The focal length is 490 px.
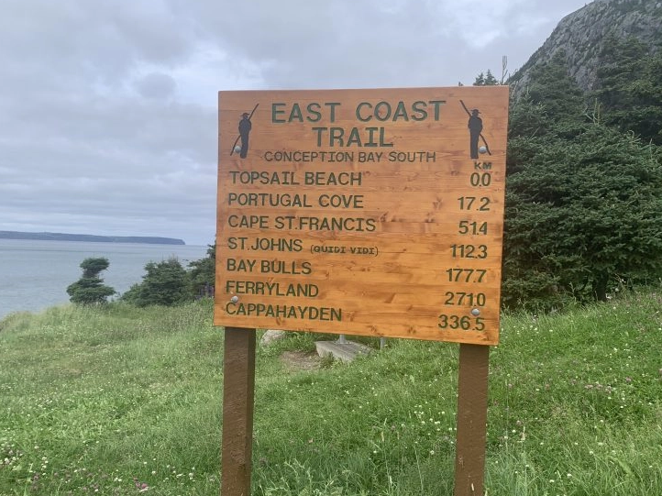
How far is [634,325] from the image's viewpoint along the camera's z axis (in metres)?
5.66

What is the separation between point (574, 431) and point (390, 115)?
2.60 m

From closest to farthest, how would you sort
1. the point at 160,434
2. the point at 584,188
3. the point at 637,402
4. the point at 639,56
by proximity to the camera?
the point at 637,402
the point at 160,434
the point at 584,188
the point at 639,56

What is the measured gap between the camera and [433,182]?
2.78m

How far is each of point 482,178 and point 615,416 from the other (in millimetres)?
2502

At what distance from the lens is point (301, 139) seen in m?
3.01

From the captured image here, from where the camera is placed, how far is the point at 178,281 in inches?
1060

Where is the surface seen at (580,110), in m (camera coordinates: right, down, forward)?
(7.66, -4.21, 15.34)

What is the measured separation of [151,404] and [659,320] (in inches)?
252

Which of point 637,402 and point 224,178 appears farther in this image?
point 637,402

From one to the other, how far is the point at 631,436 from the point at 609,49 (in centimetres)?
2797

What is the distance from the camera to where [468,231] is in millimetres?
2726

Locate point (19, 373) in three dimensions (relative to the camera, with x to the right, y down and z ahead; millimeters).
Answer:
(-6415, 2586, 9802)

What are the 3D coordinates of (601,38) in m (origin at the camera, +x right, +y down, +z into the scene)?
(16.86, -13.04, 31.47)

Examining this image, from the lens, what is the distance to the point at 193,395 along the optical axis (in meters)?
6.81

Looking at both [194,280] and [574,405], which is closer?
[574,405]

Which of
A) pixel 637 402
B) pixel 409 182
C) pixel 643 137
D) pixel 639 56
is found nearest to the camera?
pixel 409 182

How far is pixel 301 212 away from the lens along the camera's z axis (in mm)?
2989

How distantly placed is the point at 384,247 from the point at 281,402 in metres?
3.68

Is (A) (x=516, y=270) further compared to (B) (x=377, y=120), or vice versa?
(A) (x=516, y=270)

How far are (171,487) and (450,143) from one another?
121 inches

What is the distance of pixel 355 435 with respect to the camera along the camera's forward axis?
4203 millimetres

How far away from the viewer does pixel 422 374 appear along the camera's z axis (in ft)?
18.9
